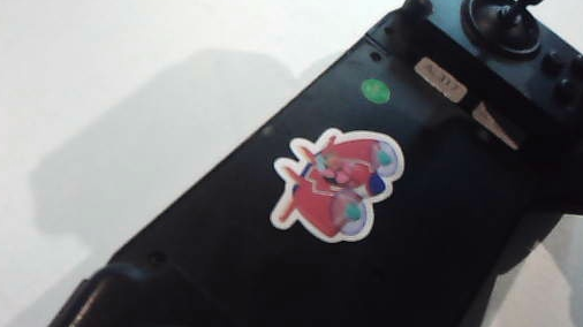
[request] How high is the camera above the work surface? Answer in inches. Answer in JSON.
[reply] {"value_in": 6.0}
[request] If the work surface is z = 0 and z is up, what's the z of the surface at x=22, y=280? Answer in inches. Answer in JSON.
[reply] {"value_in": 0.0}
